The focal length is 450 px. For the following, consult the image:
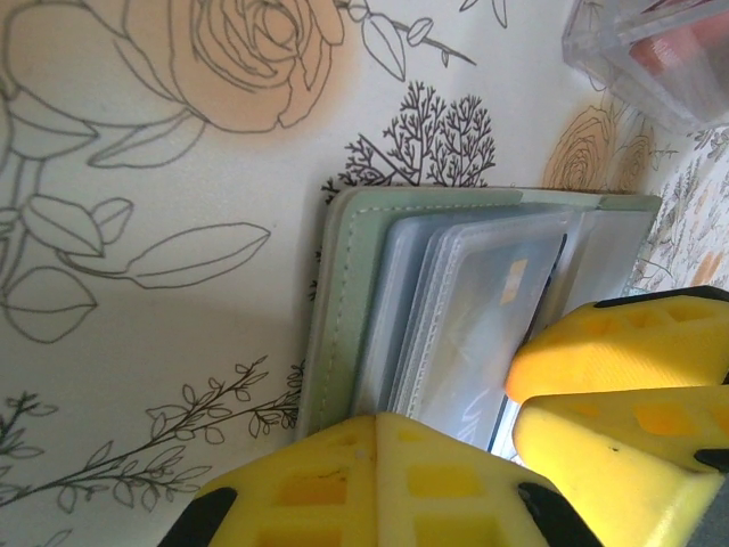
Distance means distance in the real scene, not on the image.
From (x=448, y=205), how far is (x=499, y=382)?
2.53 inches

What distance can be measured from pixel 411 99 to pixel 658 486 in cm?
8.4

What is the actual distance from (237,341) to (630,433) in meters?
0.08

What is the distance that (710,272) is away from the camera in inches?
13.52

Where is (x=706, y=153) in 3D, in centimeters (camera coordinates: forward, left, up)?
(20.9, -16.1, 5.8)

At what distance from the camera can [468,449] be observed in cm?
7.4

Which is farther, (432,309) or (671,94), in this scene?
(671,94)

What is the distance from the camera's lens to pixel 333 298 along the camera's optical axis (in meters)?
0.08

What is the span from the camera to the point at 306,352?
0.276 ft

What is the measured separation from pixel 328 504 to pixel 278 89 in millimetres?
58

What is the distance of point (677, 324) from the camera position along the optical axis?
12.3cm

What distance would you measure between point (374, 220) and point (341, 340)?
23mm

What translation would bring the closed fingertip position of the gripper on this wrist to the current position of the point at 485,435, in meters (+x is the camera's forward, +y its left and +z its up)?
(0.047, -0.036, -0.017)

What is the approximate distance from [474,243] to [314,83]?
44mm

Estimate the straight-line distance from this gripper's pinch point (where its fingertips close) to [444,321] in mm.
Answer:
28

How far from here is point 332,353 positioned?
3.26 inches

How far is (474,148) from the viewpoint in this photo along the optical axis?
93mm

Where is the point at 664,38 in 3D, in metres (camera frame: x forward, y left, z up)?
(0.099, -0.067, 0.053)

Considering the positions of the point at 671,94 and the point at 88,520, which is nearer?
the point at 88,520

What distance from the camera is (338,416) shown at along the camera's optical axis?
9.1 centimetres

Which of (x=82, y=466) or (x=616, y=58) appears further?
(x=616, y=58)

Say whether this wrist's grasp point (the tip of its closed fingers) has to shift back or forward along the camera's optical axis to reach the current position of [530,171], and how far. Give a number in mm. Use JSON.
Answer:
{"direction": "forward", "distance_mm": 18}

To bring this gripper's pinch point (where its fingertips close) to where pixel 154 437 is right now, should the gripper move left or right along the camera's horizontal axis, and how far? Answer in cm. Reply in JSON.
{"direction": "left", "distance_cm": 3.5}

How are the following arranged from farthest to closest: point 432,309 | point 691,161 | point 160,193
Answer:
1. point 691,161
2. point 432,309
3. point 160,193

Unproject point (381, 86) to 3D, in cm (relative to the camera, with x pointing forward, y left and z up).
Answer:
(7.2, -0.2, 3.0)

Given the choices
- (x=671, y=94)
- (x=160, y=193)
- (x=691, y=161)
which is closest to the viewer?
(x=160, y=193)

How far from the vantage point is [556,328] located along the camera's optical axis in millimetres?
132
